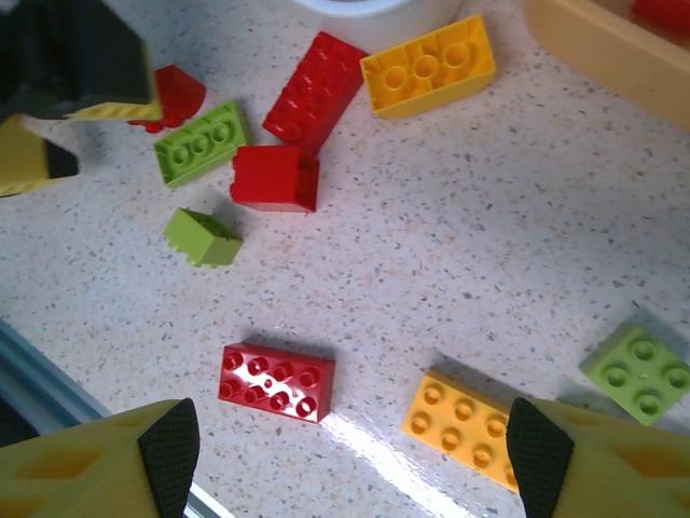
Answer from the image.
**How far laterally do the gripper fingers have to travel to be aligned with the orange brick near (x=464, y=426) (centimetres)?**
5 cm to the right

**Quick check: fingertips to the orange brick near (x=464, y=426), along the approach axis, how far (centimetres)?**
8 cm

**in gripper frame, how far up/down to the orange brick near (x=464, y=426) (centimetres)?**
9 cm down

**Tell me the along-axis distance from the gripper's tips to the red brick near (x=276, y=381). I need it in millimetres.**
110 mm

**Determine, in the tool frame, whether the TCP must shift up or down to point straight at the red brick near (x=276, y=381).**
down

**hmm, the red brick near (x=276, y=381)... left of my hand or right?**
left

